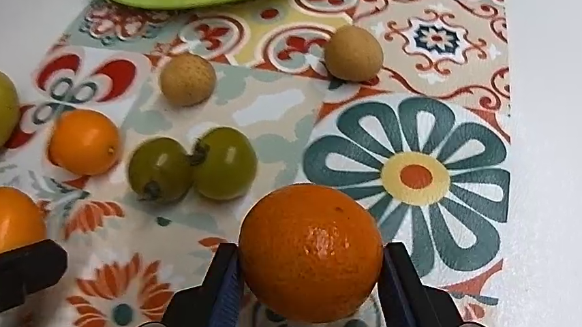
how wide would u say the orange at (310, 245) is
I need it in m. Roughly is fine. 0.04 metres
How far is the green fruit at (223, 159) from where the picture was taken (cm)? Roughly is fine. The camera is 16 centimetres from the green fruit at (223, 159).
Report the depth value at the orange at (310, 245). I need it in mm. About 100 millimetres from the camera.
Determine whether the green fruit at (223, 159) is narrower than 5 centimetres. Yep.
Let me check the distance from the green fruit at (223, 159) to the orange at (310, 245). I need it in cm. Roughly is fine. They're about 7 centimetres apart.
